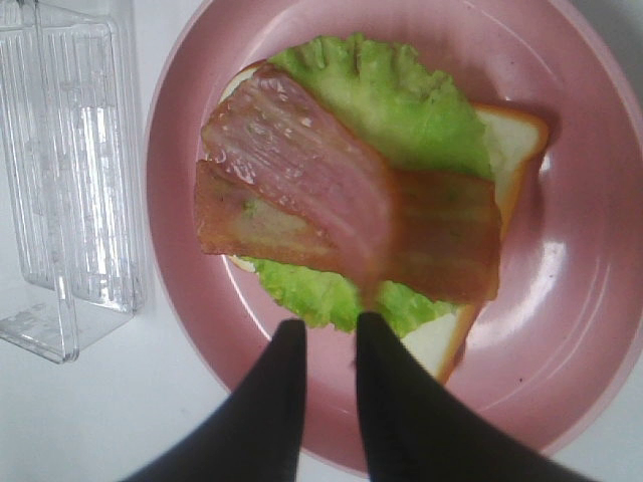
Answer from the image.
Prompt: Compute the depth of the flat bacon strip near 452,241 in camera coordinates. Give it in inches. Digits only.
Response: 6.5

Prompt: Which object lies further away from the lens, the point at 192,397 or the point at 550,455?
Response: point at 192,397

Prompt: The point at 404,448 is it farther from camera than the point at 547,173?
Response: no

Prompt: Report the depth value at the point at 585,168. Give it in inches. Digits only.
Response: 6.4

